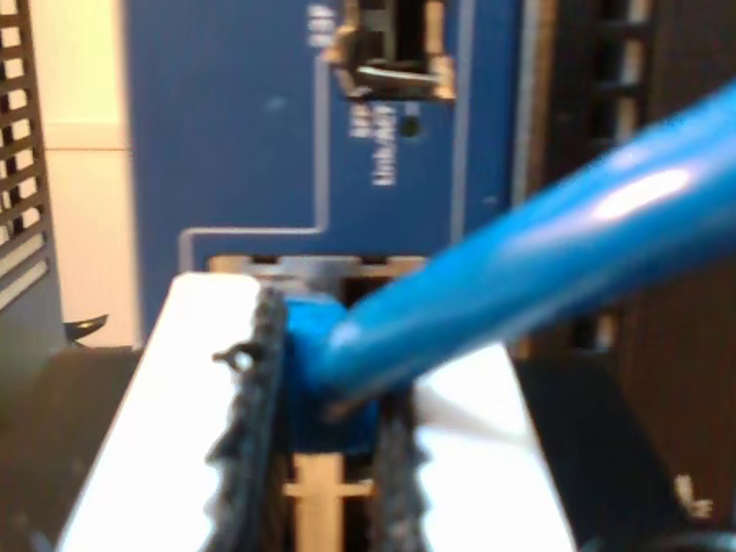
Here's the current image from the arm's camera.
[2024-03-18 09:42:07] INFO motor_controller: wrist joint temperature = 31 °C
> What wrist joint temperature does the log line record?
The log line records a wrist joint temperature of 31 °C.
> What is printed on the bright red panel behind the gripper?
The panel is blue, not red; it bears white lettering.
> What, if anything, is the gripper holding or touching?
The gripper is holding the end of a blue cable between its two jaws.
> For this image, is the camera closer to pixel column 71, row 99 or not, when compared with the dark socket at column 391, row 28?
nope
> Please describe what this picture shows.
A gripper with white and black jaws holds the end of a thick blue cable in front of a blue panel with white markings and socket openings.
